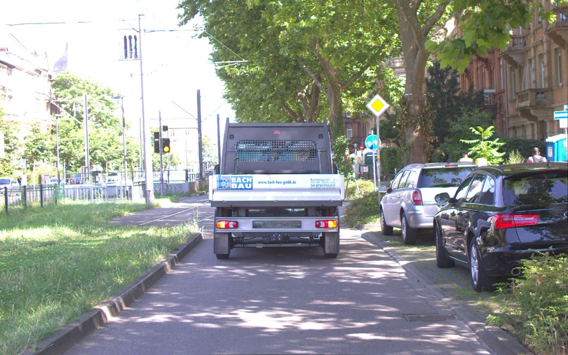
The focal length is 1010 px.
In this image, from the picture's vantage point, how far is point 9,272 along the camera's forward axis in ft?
47.9

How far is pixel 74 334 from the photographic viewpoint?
8.74 m

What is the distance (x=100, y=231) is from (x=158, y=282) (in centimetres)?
1103

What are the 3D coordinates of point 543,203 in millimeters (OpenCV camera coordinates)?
(2769, 314, 10732)

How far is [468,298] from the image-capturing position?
11.6 meters

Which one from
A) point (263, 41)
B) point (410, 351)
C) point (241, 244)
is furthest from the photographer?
point (263, 41)

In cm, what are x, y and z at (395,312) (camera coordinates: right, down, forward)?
(123, 148, 1091)

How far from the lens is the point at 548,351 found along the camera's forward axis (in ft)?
23.3

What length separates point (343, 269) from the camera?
1544 centimetres

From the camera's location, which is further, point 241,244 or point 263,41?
point 263,41

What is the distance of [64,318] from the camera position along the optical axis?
378 inches

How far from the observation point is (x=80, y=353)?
849 centimetres

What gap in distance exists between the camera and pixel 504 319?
33.0 feet

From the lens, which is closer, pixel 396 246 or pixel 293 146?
pixel 293 146

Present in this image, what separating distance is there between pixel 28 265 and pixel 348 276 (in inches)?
195

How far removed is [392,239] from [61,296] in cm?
1005

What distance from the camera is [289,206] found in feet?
49.8

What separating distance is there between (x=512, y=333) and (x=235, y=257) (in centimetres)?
767

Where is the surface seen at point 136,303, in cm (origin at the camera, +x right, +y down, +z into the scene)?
(-161, 143, 1123)

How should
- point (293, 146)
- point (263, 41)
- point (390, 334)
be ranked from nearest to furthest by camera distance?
point (390, 334), point (293, 146), point (263, 41)

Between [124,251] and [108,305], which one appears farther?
[124,251]

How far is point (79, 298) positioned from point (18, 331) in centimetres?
226

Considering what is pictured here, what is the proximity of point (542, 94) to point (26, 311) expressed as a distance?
4712cm
